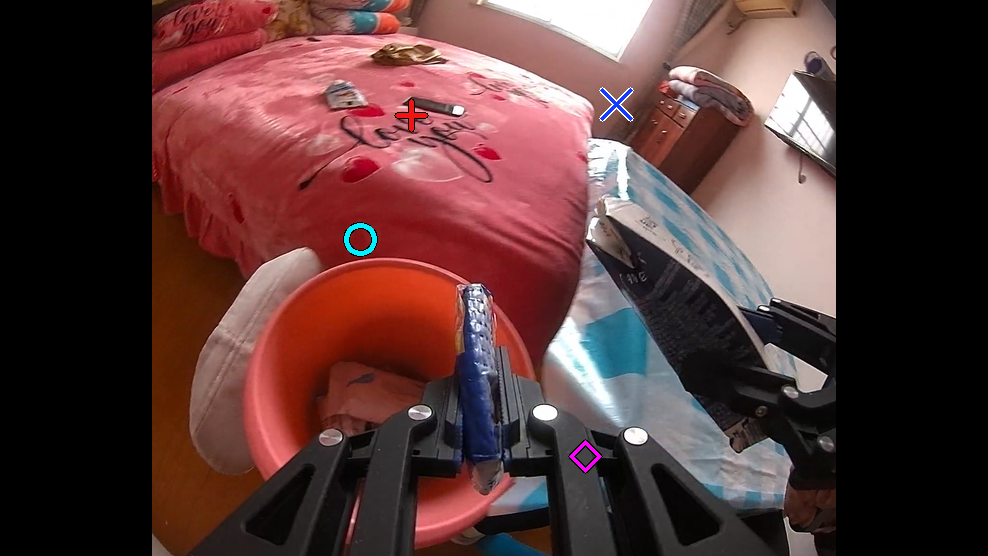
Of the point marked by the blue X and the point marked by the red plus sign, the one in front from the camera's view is the point marked by the red plus sign.
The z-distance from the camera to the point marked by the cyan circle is 34 centimetres.
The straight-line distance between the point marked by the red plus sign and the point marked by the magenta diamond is 63 centimetres.
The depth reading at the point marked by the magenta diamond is 6 centimetres.
